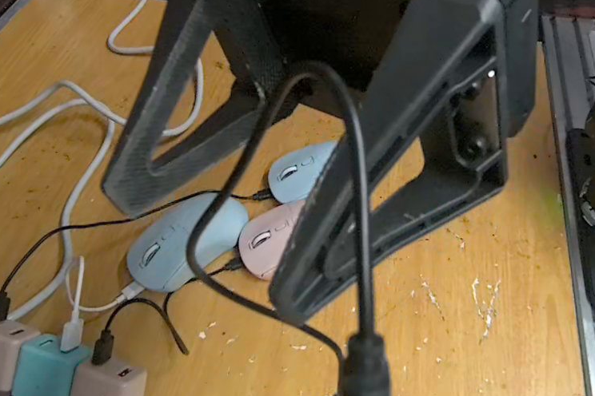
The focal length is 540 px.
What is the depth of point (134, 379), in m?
0.341
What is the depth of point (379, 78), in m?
0.138
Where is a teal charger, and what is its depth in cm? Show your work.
Location: (44, 370)
Endpoints: (16, 368), (71, 388)
Apparent size = sqrt((71 - 16)^2 + (388 - 368)^2) = 59 px
True size: about 3.9 cm
Depth = focal length * true size / apparent size = 540 * 3.9 / 59 = 35.7 cm
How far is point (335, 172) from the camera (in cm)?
13.3
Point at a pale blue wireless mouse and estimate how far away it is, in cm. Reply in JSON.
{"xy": [156, 257], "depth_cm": 44.6}
